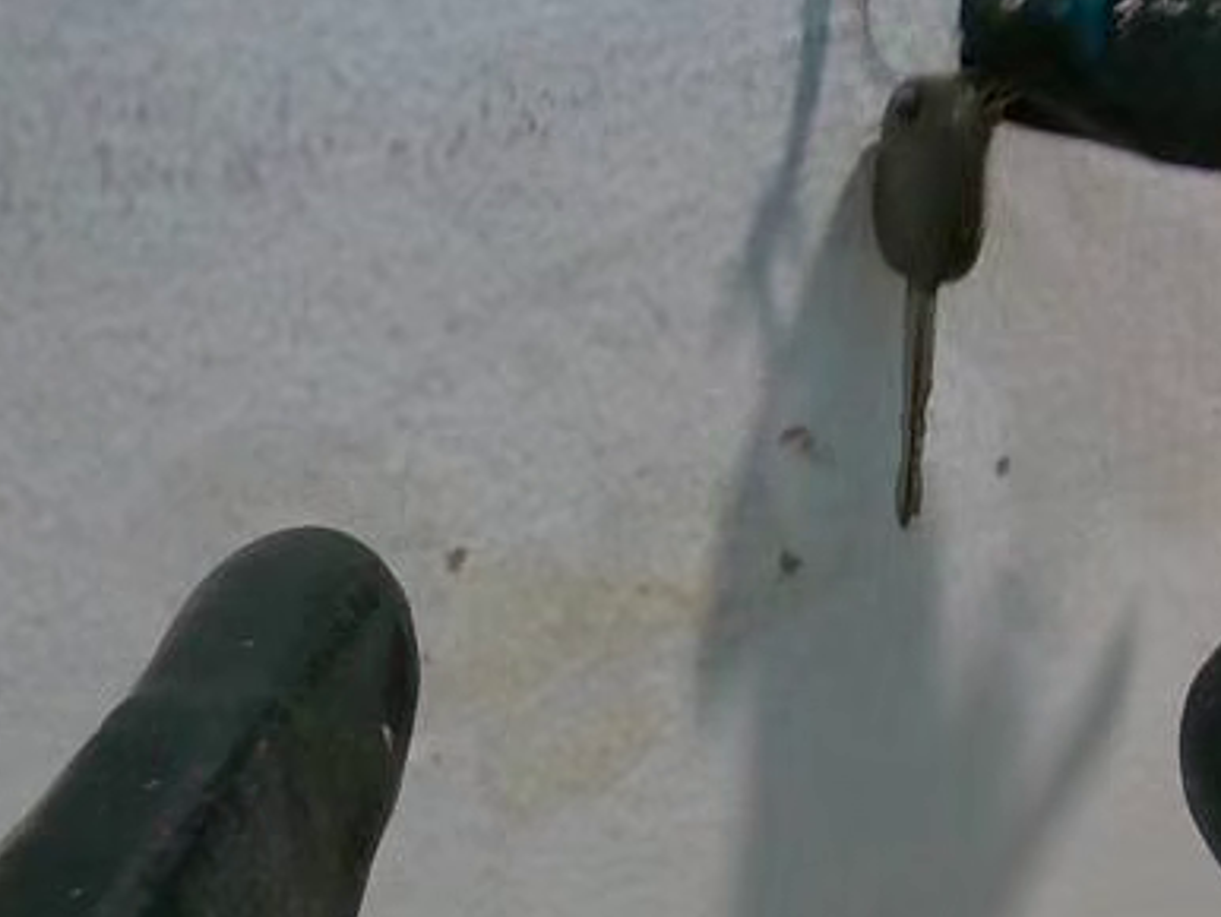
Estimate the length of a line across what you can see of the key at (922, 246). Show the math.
Real span ≈ 8.7 cm
Endpoints: (903, 523), (934, 78)
Span in the image = √((934 − 903)² + (523 − 78)²) = 446 px
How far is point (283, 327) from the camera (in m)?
0.20
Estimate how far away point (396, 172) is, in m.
0.20
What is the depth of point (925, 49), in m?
0.24
